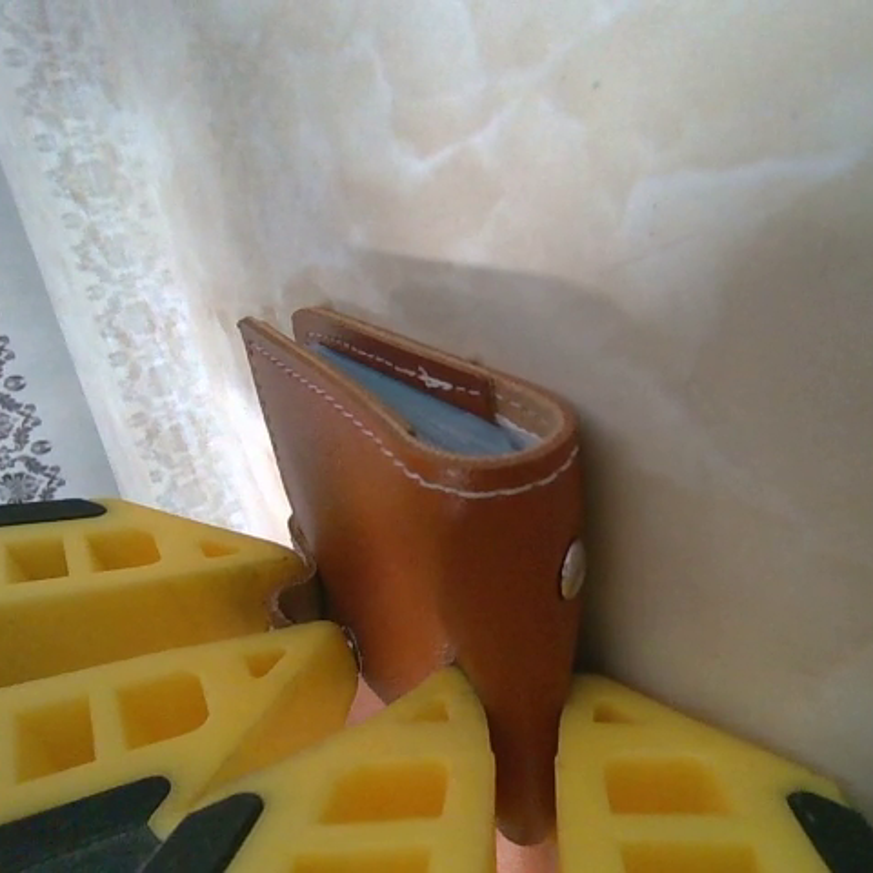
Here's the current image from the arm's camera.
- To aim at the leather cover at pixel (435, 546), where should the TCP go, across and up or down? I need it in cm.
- Shift 1.0 cm to the left and 3.2 cm up.
